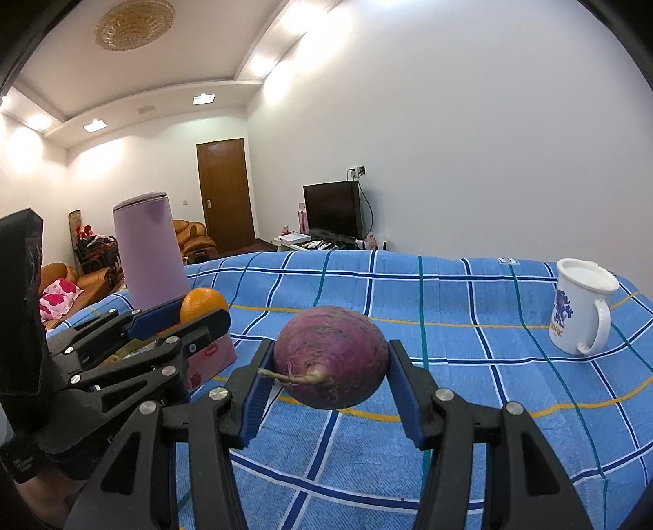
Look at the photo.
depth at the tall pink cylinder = 0.375 meters
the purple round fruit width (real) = 0.048 meters
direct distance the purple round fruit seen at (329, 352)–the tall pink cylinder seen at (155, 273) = 0.426 meters
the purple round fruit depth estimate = 0.091 meters
